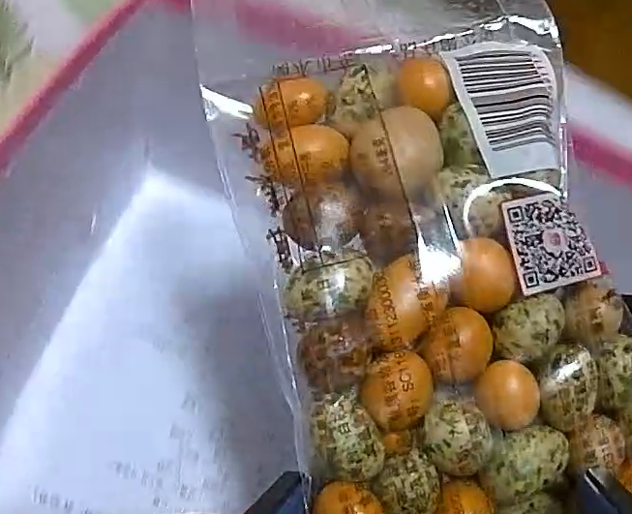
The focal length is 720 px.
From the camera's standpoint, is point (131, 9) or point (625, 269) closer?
point (131, 9)

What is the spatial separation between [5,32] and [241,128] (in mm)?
242

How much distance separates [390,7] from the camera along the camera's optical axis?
182 mm

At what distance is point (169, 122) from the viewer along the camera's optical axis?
0.279 m

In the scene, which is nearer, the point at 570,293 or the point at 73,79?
the point at 570,293

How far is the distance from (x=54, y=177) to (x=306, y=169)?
9.9cm

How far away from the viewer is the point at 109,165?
0.262 m

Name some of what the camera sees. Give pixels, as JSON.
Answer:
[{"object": "clear snack bag", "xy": [441, 319]}]

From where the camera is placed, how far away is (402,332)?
0.150m

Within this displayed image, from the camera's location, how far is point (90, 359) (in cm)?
26.0

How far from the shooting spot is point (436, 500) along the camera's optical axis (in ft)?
0.469

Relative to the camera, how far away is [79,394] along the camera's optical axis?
0.251m

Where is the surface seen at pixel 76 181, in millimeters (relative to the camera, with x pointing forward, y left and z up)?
(236, 81, 26)

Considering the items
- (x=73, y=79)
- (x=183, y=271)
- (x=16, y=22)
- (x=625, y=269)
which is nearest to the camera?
(x=73, y=79)

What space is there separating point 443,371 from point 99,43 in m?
0.144

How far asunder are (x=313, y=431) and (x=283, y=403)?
0.390 feet

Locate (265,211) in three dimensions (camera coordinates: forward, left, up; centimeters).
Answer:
(15.9, 1.1, 1.0)

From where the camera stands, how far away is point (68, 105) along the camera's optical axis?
0.681ft
